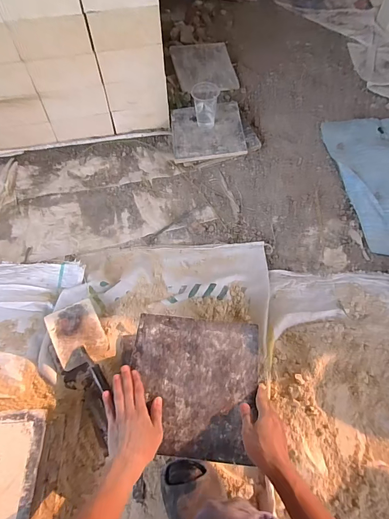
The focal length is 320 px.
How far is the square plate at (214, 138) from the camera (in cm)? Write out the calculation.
Opposite edges: (172, 138), (243, 127)
True span ≈ 24.8 cm
Apparent span = √((243 - 172)² + (138 - 127)²) = 72 px
Depth = focal length · true span / apparent span = 320 · 24.8 / 72 = 110.2 cm
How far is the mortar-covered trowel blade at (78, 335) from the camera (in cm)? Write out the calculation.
Opposite edges: (71, 305), (95, 362)
True span ≈ 14.3 cm
Apparent span = √((95 - 71)² + (362 - 305)²) = 62 px
Depth = focal length · true span / apparent span = 320 · 14.3 / 62 = 73.8 cm
